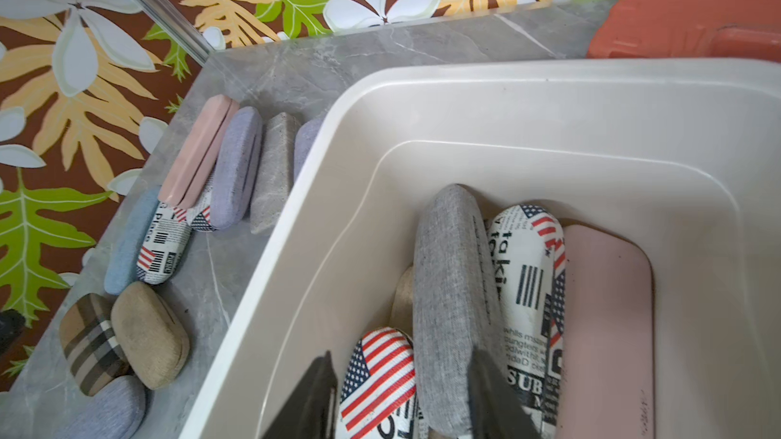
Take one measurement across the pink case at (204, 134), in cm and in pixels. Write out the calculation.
Physical span ≈ 15.6 cm
Edge pixels: (167, 202), (226, 97)
Apparent span = √((226 - 167)² + (202 - 97)²) = 120 px
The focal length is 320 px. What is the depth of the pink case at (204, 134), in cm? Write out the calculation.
Depth = focal length × physical span / apparent span = 320 × 15.6 / 120 = 41.6 cm
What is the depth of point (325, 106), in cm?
49.1
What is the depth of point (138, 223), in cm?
48.0
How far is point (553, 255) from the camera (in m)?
0.203
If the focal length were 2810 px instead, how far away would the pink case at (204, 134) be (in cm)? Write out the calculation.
Depth = focal length × physical span / apparent span = 2810 × 15.6 / 120 = 365.3 cm
